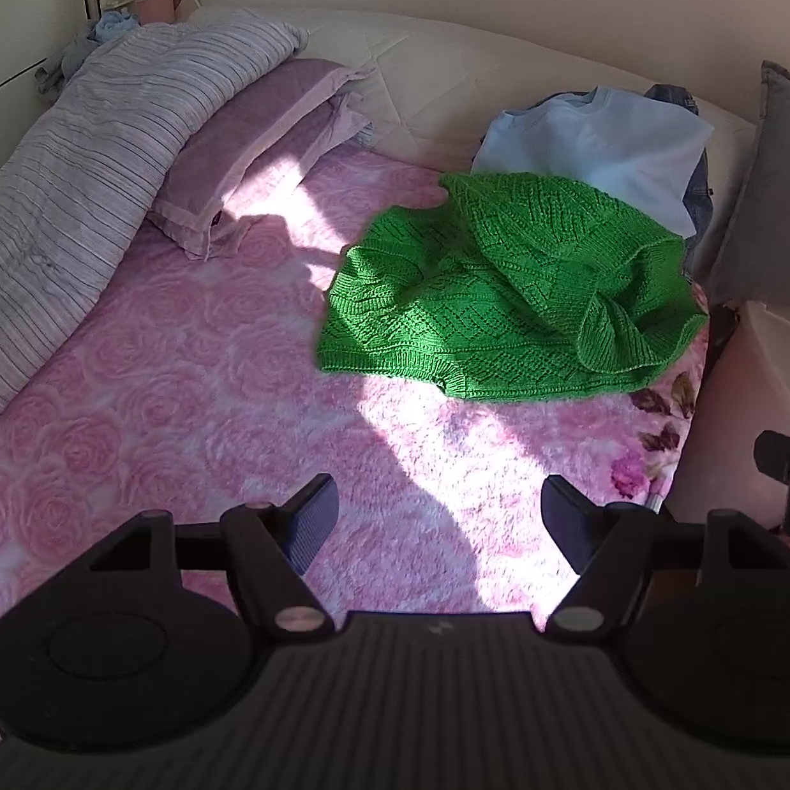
Which side of the image centre is crowded by the green knitted garment at 529,287, right or left?
right
To blur out the part of the green knitted garment at 529,287 for privacy, which half of the image should I blur, right or left?
right
